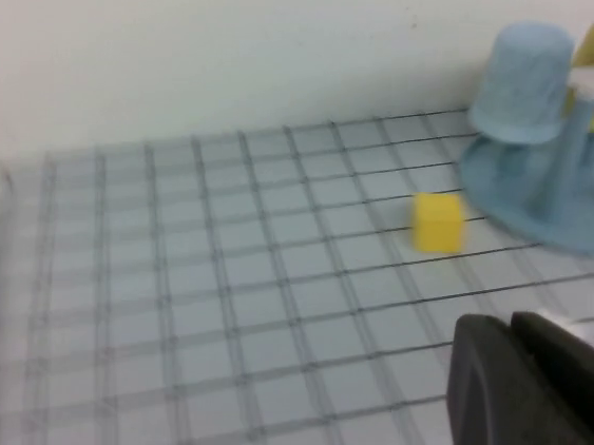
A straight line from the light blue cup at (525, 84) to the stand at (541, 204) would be 0.125 meters long.
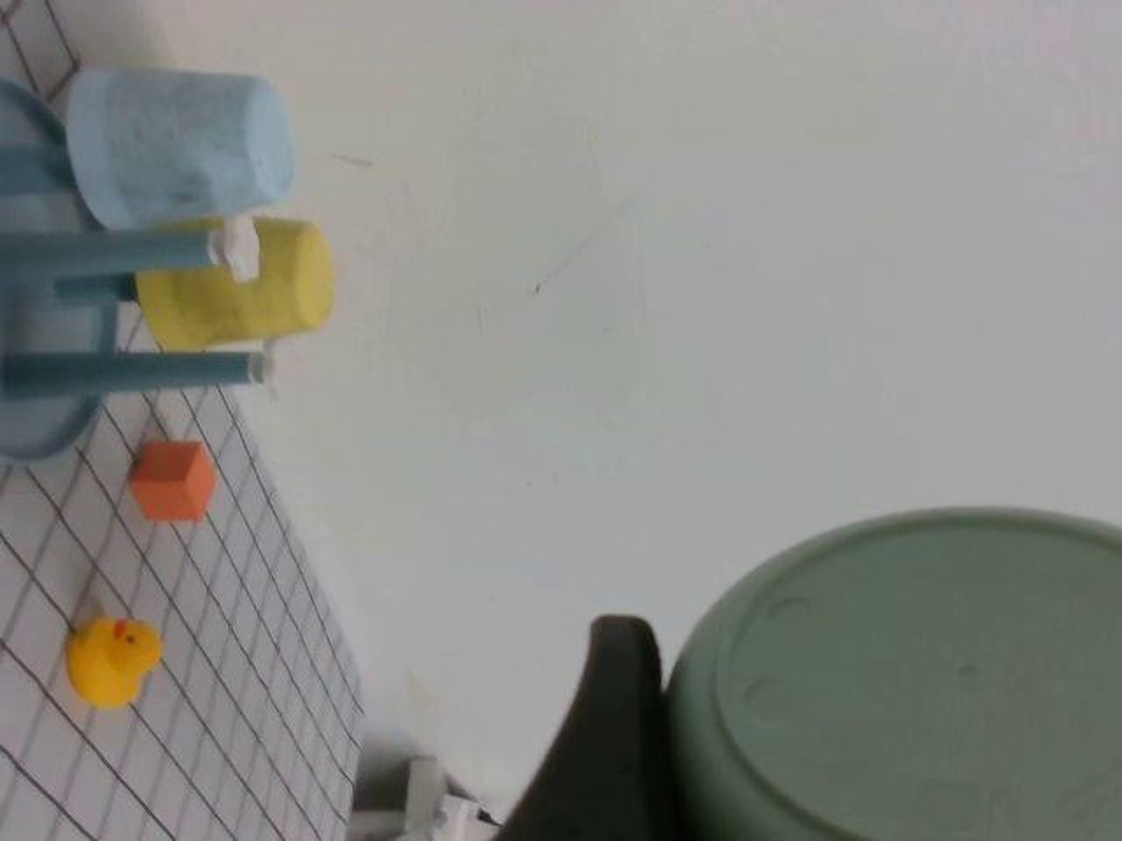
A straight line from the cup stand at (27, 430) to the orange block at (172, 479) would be 0.105 meters long.
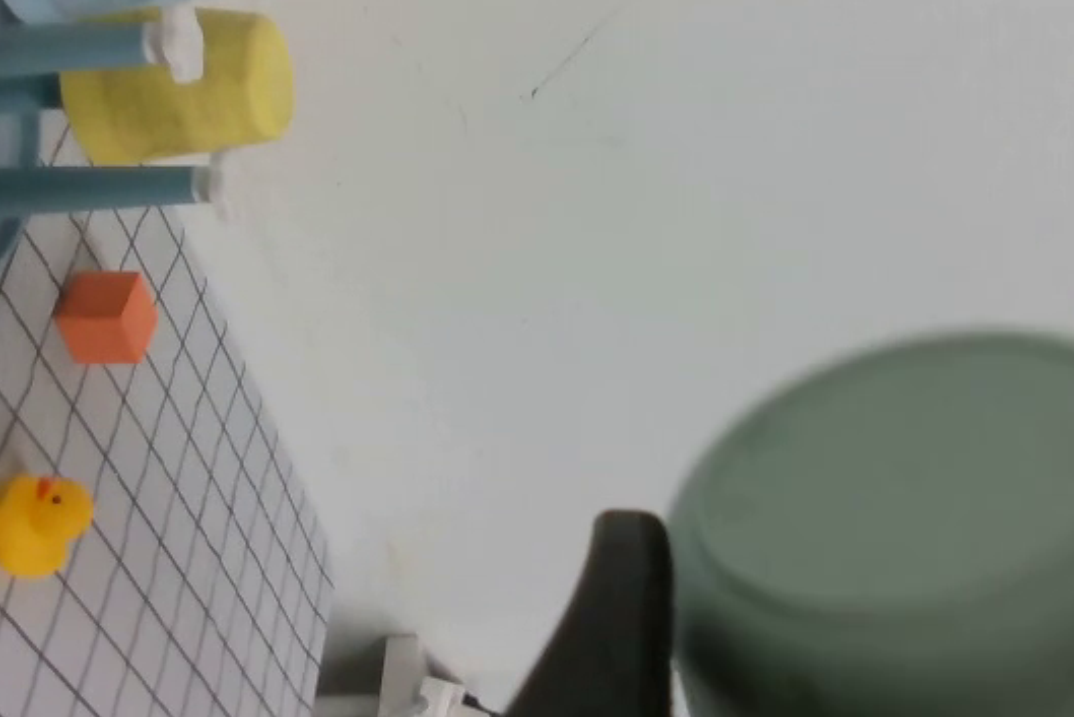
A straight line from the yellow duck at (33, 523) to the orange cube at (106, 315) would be 0.117 meters long.
